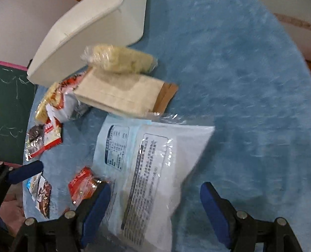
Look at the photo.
By my estimate, the spot at pixel (68, 180) is 21 cm from the camera.
The camera sees the large pale blue printed bag at (152, 171) at a depth of 12 cm.
Looking through the camera, the spot at pixel (150, 156) is about 12 cm away.
The camera's distance to the spot at pixel (178, 250) is greater than its distance to the spot at pixel (79, 251) by 7 cm.
